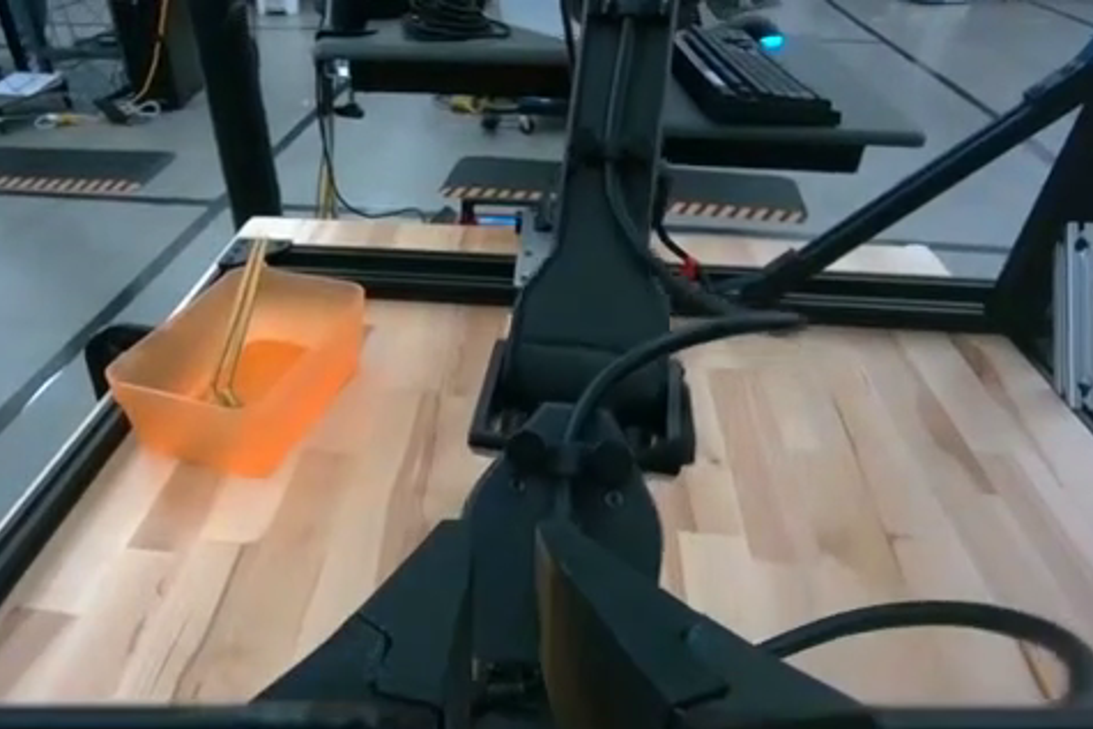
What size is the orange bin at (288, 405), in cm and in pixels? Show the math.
True size ≈ 20.8 cm
Edge pixels: (150, 450), (360, 285)
Apparent size = sqrt((360 - 150)^2 + (450 - 285)^2) = 267 px
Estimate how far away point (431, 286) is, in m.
0.717
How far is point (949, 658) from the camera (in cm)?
40.1
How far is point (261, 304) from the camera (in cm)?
64.8
